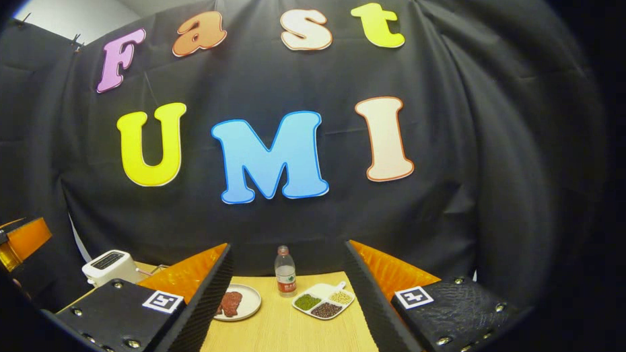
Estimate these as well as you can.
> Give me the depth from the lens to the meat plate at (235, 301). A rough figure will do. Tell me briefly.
Roughly 55 cm.
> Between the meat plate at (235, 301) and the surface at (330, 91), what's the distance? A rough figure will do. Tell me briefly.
Roughly 85 cm in a straight line.
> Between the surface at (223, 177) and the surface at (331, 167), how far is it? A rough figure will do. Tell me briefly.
About 35 cm, straight-line.
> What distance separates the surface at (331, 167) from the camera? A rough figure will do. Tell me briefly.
69 cm from the camera.
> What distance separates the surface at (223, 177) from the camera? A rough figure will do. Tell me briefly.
Roughly 66 cm from the viewpoint.
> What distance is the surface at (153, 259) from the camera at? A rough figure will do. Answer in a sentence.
It's roughly 64 cm from the lens.
